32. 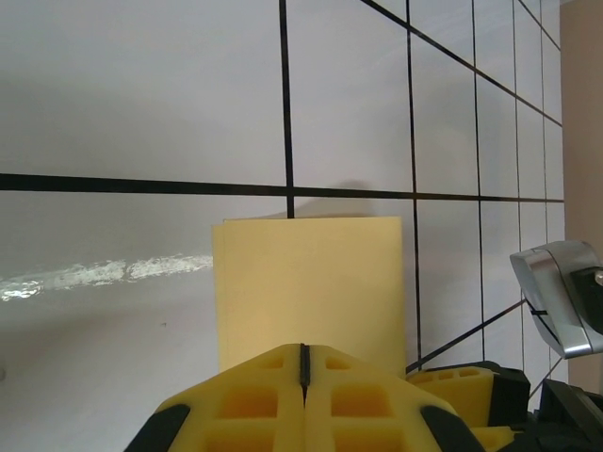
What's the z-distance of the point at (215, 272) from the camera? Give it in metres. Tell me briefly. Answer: Depth: 0.13 m.
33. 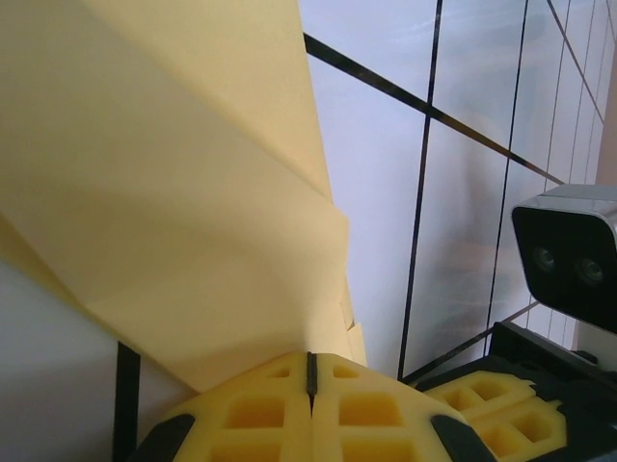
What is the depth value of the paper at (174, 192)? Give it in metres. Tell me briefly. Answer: I'd estimate 0.07 m.
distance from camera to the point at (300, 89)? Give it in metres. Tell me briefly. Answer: Somewhere near 0.09 m.
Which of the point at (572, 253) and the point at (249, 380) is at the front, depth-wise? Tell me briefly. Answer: The point at (249, 380) is the nearer one.
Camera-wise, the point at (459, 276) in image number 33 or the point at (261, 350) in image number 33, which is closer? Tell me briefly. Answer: Should be the point at (261, 350) in image number 33.
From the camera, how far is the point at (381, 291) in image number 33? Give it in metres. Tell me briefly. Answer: Estimated at 0.12 m.
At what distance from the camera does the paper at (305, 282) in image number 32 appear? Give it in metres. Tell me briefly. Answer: It's 0.16 m away.
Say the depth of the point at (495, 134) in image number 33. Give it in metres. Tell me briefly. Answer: 0.19 m or so.
